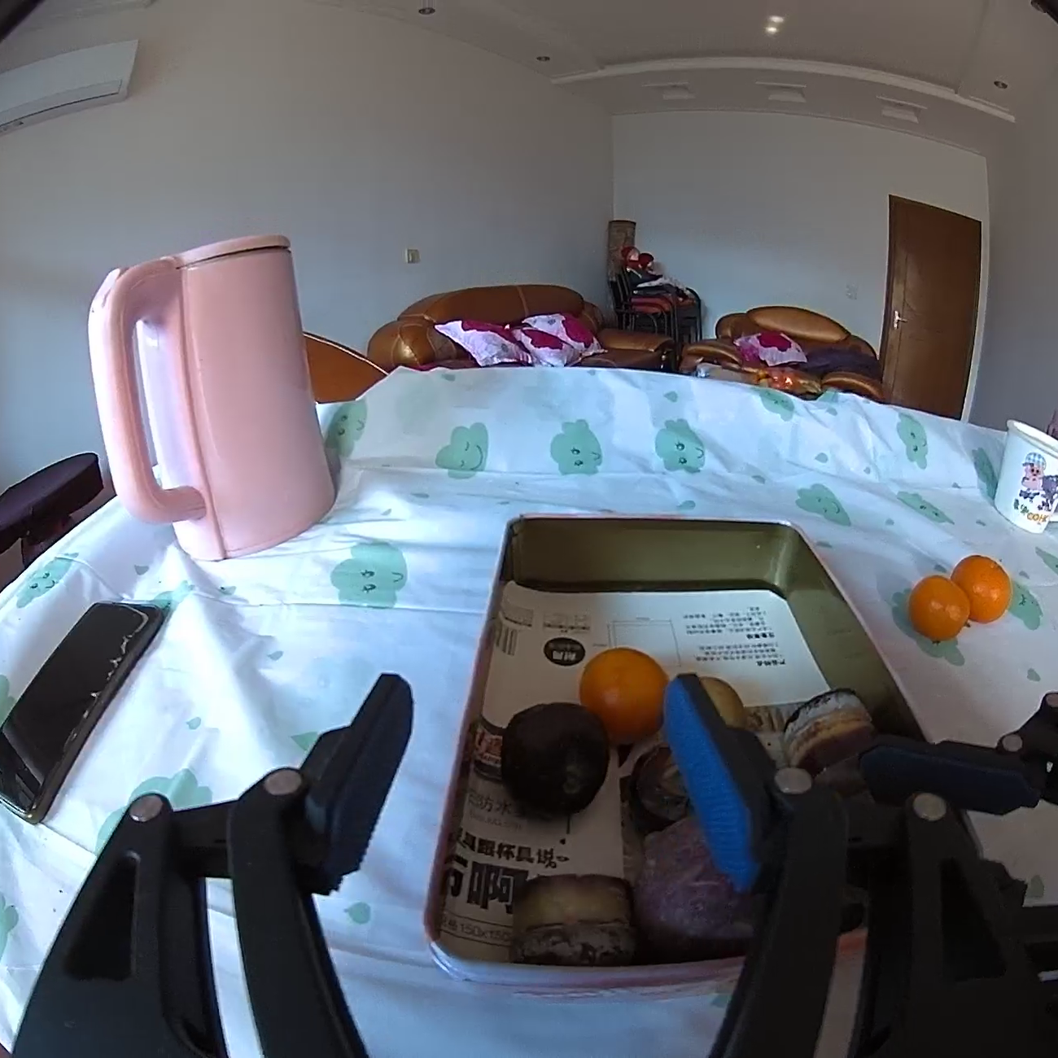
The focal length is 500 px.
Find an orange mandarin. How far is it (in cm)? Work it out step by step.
Pixel: (622, 694)
Endpoints: (595, 654), (657, 728)
Size in the image = sqrt((657 - 595)^2 + (728 - 654)^2) = 97 px
Actual size: about 3.5 cm
Depth = focal length * actual size / size in the image = 500 * 3.5 / 97 = 18.0 cm
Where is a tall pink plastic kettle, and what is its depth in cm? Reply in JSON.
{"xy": [226, 391], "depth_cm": 26.2}
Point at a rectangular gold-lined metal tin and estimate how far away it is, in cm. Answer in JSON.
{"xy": [657, 542], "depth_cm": 24.8}
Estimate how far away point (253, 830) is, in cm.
6.1
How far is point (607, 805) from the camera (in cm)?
15.6
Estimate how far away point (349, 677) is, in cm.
20.7
